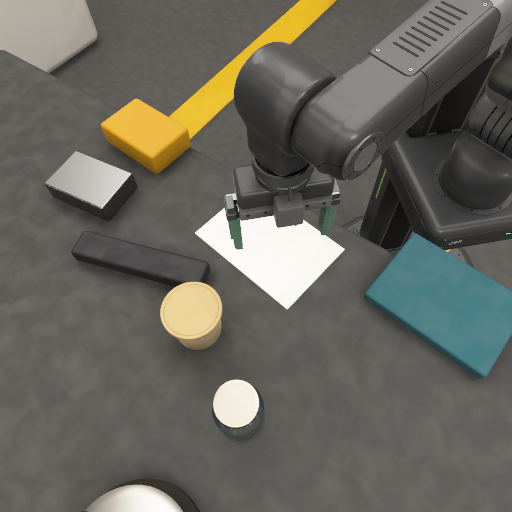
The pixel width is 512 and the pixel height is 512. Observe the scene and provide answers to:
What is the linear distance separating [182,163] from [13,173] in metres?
0.402

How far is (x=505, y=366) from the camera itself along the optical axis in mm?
724

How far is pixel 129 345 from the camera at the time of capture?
2.509ft

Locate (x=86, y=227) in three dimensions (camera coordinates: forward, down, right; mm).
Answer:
(902, -62, -367)

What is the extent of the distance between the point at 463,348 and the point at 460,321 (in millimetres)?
50

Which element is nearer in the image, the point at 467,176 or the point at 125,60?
the point at 467,176

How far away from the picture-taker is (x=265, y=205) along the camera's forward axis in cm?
47.7

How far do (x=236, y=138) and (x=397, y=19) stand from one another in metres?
1.387

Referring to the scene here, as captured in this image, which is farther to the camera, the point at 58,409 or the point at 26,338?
the point at 26,338

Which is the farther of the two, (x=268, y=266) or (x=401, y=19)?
(x=401, y=19)

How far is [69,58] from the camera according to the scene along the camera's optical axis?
2453 millimetres

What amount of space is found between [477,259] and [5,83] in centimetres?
177.1

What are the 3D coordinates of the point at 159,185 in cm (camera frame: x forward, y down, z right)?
(95.4, -16.2, -22.1)

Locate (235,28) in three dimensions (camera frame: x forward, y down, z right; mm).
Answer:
(2582, -1411, -127)

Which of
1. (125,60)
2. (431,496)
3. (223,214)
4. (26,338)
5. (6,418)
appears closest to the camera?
(431,496)

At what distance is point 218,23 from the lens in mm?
2615

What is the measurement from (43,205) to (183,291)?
450 millimetres

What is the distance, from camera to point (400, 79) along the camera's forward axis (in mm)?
326

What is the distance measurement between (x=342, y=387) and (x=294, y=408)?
0.297 ft

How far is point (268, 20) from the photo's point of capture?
261.4cm

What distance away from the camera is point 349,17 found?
8.536ft

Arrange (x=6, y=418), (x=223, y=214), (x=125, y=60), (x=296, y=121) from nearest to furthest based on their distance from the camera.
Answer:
(x=296, y=121) → (x=6, y=418) → (x=223, y=214) → (x=125, y=60)

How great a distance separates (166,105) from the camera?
2.247 metres
